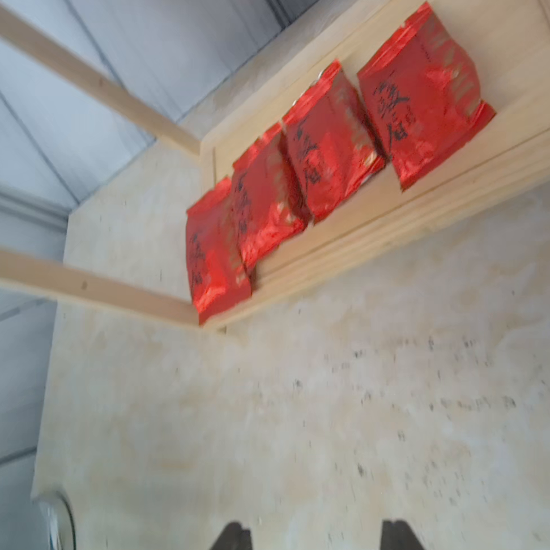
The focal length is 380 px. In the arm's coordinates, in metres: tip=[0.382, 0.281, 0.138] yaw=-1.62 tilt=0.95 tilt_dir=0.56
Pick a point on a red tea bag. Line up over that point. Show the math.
Red tea bag: at (429, 110)
Where the gripper would land: (476, 478)
Offset right in the picture ≈ 0.007 m (measured in the arm's xy plane; from this camera angle, the point appears left of the landing spot)
Offset up in the picture ≈ 0.170 m
Picture right, in the arm's axes = (cos(yaw), sin(yaw)) = (cos(-1.62), sin(-1.62)) = (-0.049, -0.999)
Picture up, in the arm's axes = (-sin(yaw), cos(yaw)) = (0.999, -0.049)
Move = offset right × picture right + offset up × picture up = 0.007 × (-0.049, -0.999) + 0.170 × (0.999, -0.049) = (0.169, -0.015) m
Goal = tip + move = (0.382, 0.281) + (0.169, -0.015) = (0.551, 0.266) m
Length of the move = √(0.169² + (-0.015)²) = 0.170 m
Already lined up (within 0.02 m)? 0.170 ≥ 0.02, so no
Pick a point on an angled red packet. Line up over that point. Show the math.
Angled red packet: at (221, 286)
Where the gripper would land: (476, 478)
Offset right in the picture ≈ -0.160 m
Offset up in the picture ≈ 0.114 m
Picture right, in the arm's axes = (cos(yaw), sin(yaw)) = (cos(-1.62), sin(-1.62)) = (-0.049, -0.999)
Picture up, in the arm's axes = (-sin(yaw), cos(yaw)) = (0.999, -0.049)
Move = offset right × picture right + offset up × picture up = -0.160 × (-0.049, -0.999) + 0.114 × (0.999, -0.049) = (0.122, 0.154) m
Goal = tip + move = (0.382, 0.281) + (0.122, 0.154) = (0.504, 0.435) m
Length of the move = √(0.122² + 0.154²) = 0.196 m
Already lined up (within 0.02 m)? 0.196 ≥ 0.02, so no
